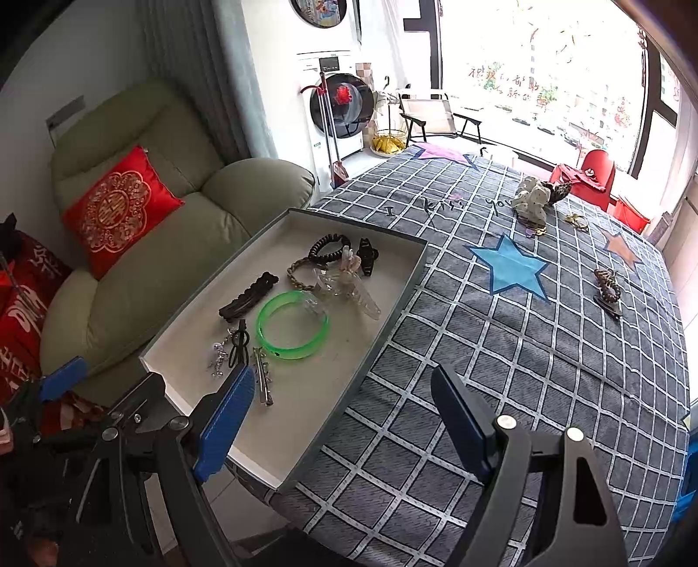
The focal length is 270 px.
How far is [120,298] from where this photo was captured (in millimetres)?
509

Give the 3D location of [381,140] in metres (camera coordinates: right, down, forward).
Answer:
(0.327, -1.288, 1.908)

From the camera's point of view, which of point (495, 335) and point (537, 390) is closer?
point (537, 390)

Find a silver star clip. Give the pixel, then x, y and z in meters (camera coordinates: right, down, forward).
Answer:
(263, 380), at (-0.071, 0.075, 0.229)

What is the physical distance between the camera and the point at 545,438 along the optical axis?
0.06 meters

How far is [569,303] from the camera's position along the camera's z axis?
0.25m

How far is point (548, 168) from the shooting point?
1.41m

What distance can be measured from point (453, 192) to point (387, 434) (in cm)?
41.2

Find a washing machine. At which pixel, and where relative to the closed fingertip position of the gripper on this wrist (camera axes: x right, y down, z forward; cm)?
[336, 100], offset (-3.3, -131.9, 127.7)

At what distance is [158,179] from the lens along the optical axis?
0.73 metres

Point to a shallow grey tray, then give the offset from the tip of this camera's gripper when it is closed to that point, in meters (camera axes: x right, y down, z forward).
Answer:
(210,284), offset (-0.159, -0.053, 0.166)

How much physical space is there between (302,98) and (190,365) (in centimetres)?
125.9

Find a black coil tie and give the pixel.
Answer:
(330, 247)

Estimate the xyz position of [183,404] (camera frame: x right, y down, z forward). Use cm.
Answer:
(-15.4, 10.4, 21.4)

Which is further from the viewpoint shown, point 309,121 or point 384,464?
point 309,121

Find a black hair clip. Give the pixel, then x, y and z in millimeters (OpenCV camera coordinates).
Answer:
(249,295), at (-108, -2, 302)

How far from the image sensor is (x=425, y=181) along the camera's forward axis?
458mm

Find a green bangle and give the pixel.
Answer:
(292, 325)

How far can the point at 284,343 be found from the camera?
0.853 feet

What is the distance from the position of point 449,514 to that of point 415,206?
409 mm

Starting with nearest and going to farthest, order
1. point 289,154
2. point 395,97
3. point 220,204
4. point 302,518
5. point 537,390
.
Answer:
1. point 302,518
2. point 537,390
3. point 220,204
4. point 289,154
5. point 395,97

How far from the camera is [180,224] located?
63.6cm

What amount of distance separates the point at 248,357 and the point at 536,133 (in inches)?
92.34
